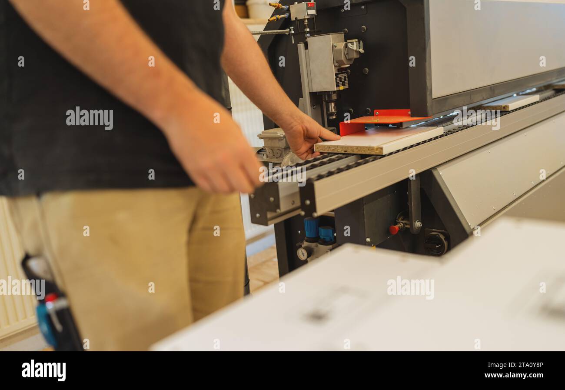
the khaki trousers near column 137, row 258 → the wood panel near column 380, row 141 length - 0.8m
